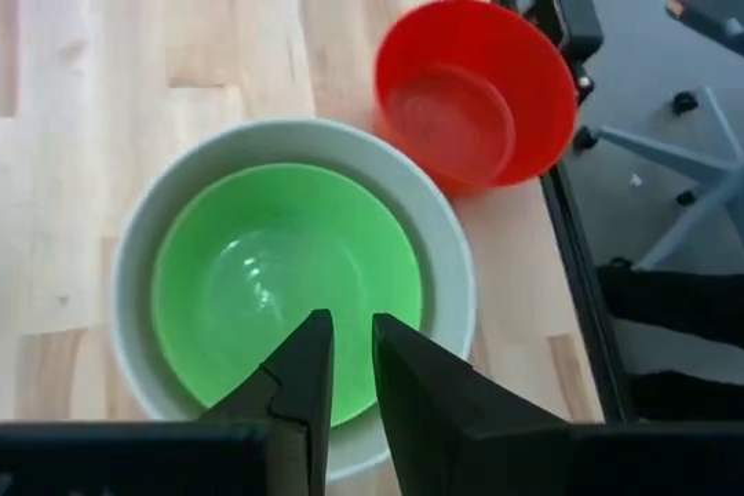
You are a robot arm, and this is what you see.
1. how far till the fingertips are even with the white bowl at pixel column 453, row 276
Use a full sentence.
Moving straight along its axis, the tool tip reaches the level of the white bowl at pixel column 453, row 276 after 8 centimetres.
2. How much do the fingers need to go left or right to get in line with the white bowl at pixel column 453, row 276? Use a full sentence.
The side offset from the fingertips to the white bowl at pixel column 453, row 276 works out to 5 centimetres to the right.
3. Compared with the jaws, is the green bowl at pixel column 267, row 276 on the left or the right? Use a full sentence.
To bring the tool in line with the green bowl at pixel column 267, row 276, nudge it left.
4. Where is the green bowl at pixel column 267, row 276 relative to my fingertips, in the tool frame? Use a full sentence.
Using the gripper's own axes, the move from the fingertips to the green bowl at pixel column 267, row 276 is 3 centimetres to the left, 4 centimetres down and 12 centimetres forward.
